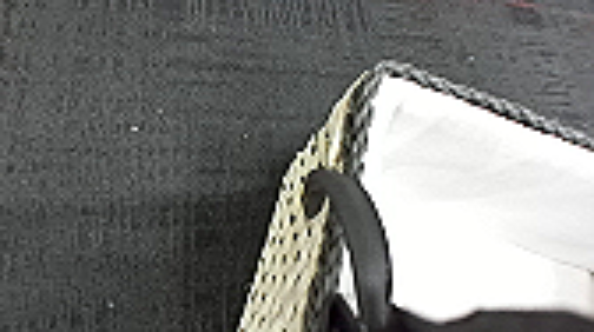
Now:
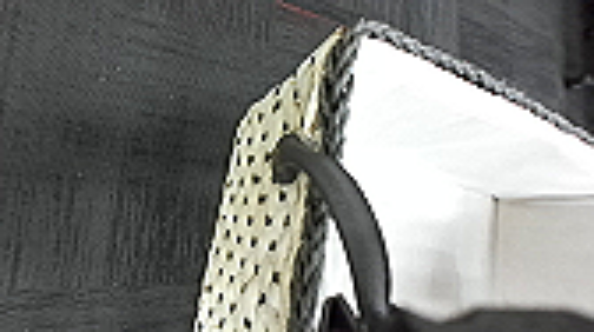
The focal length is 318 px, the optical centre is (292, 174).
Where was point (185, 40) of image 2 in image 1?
[251, 50]
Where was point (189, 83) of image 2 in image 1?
[268, 109]
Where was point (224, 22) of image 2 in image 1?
[300, 17]
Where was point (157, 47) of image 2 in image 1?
[212, 67]
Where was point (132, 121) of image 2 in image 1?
[191, 188]
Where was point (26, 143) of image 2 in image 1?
[19, 262]
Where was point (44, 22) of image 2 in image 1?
[44, 64]
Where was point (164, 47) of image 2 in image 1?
[223, 65]
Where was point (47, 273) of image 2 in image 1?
out of view
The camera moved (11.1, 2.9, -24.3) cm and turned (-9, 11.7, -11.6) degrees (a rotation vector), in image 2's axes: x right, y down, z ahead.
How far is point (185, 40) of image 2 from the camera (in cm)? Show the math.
Same point in image 1: (251, 50)
Lens distortion: small
Corrected for the turn = (251, 50) rotated by (9, -11.7, 11.6) degrees = (211, -32)
Disparity in y = -32 - 40 = -72 px
Pixels from centre = -32 - 174 = -206 px
Depth = (focal length * move down - pixels from centre * move ahead) / disparity = (318 * 2.9 - (-206) * (-24.3)) / (-72) = (922.2 - 5005.8) / (-72) = -4083.6 / (-72) = 56.7 cm
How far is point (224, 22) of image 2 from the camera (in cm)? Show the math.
Same point in image 1: (300, 17)
Lens distortion: small
Corrected for the turn = (300, 17) rotated by (9, -11.7, 11.6) degrees = (273, -53)
Disparity in y = -53 - 22 = -75 px
Pixels from centre = -53 - 174 = -227 px
Depth = (focal length * move down - pixels from centre * move ahead) / disparity = (318 * 2.9 - (-227) * (-24.3)) / (-75) = (922.2 - 5516.1) / (-75) = -4593.9 / (-75) = 61.3 cm
